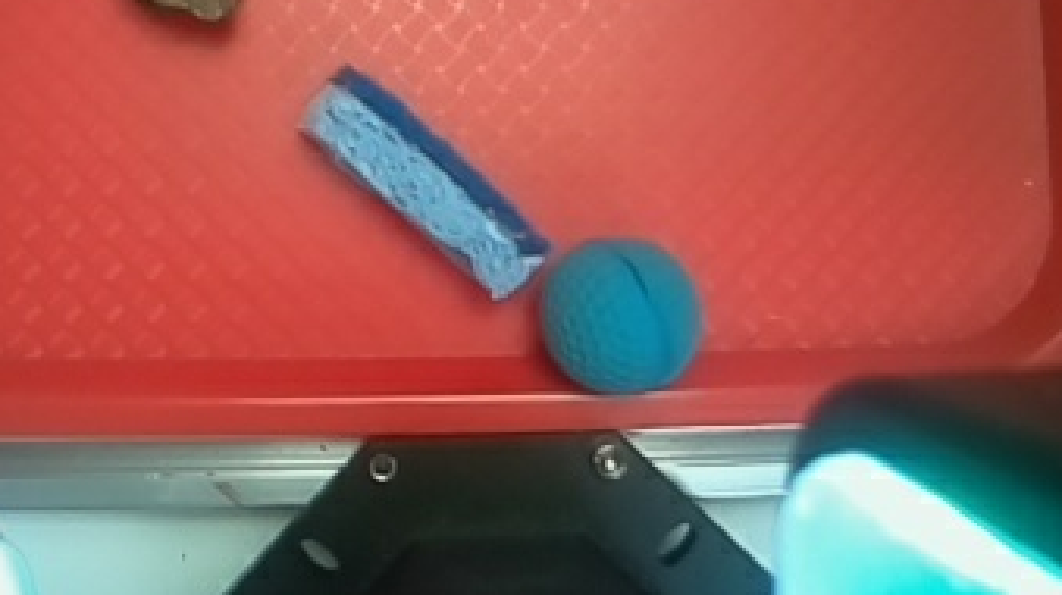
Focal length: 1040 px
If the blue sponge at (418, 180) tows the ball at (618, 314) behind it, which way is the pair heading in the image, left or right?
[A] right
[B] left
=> B
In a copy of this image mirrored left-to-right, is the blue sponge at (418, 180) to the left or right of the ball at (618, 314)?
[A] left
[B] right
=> B
